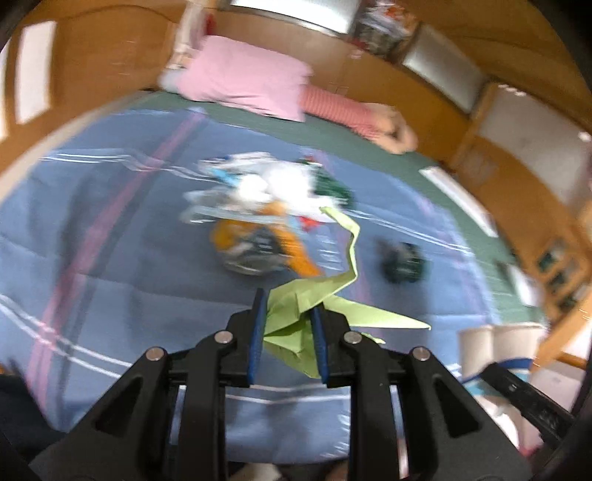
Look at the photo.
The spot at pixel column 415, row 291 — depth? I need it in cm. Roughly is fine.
33 cm
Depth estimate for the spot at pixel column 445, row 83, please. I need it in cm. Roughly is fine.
105 cm
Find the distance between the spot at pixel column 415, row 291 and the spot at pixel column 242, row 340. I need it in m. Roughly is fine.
0.34 m
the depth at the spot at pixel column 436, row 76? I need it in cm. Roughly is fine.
103 cm
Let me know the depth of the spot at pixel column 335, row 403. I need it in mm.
174 mm
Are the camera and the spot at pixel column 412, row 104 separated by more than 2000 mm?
nope
